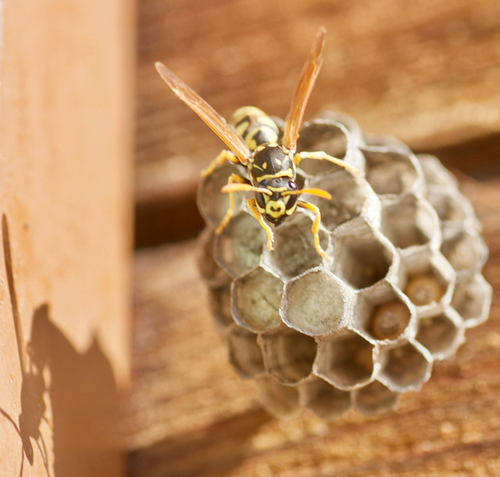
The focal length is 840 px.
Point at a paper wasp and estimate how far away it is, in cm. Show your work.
Position in the image: (263, 150)
Opposite edges: (160, 62), (326, 258)
Span in the image = sqrt((326 - 160)^2 + (258 - 62)^2) = 257 px
Physical span: about 2.2 cm
Depth = focal length * physical span / span in the image = 840 * 2.2 / 257 = 7.2 cm
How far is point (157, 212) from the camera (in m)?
0.09
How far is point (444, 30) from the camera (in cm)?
8.6
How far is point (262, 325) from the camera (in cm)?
6.4
